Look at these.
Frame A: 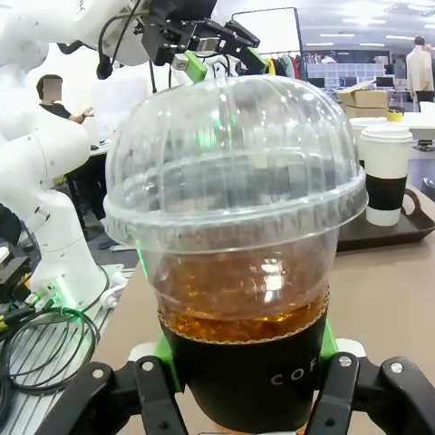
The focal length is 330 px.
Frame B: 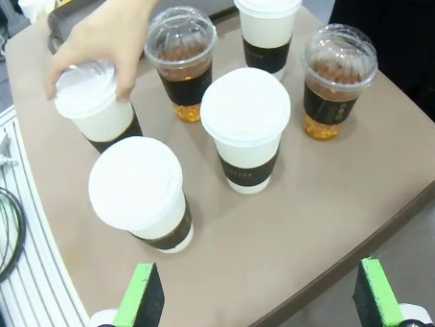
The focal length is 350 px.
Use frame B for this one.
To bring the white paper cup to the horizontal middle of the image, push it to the right.
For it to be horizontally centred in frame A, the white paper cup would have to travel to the left.
